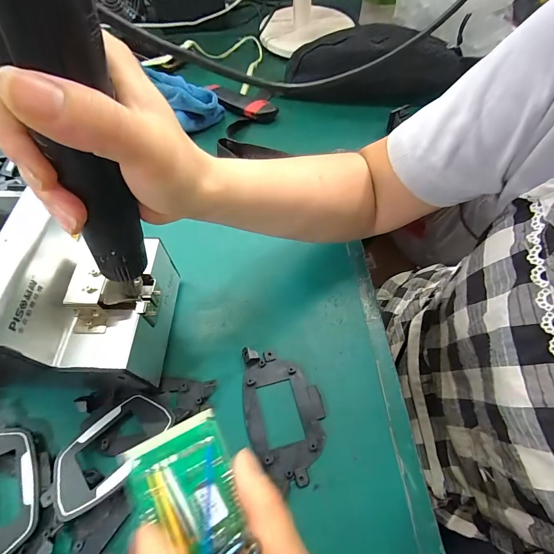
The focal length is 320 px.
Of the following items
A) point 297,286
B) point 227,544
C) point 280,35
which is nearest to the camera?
point 227,544

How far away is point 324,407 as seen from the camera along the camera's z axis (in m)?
0.296

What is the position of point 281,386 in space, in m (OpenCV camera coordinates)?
(0.004, 0.106, 0.304)

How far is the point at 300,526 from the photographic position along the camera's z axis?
0.248 m

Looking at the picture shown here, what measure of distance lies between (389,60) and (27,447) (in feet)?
2.216

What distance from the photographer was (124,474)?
0.253 m

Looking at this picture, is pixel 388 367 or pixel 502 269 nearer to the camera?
pixel 502 269

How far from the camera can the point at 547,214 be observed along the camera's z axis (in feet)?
0.748

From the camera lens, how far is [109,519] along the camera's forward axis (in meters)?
0.254

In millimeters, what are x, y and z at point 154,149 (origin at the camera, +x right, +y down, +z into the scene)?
(-52, -54, 134)

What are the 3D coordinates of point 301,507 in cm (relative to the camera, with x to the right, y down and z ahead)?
(2.0, 18.7, 25.6)

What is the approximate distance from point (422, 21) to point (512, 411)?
59.8cm

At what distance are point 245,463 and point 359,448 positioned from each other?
0.517 feet

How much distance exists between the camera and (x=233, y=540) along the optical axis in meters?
0.155

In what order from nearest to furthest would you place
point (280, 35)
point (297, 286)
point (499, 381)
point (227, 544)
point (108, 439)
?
1. point (227, 544)
2. point (499, 381)
3. point (108, 439)
4. point (297, 286)
5. point (280, 35)

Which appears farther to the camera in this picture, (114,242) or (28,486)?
(28,486)

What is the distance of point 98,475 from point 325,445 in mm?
194

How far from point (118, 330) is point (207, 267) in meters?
0.133

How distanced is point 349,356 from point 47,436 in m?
0.291

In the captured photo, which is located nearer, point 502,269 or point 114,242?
point 114,242

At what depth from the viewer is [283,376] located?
30.8 cm

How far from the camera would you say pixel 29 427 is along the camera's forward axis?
0.290 m

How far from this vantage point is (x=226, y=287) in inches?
14.26
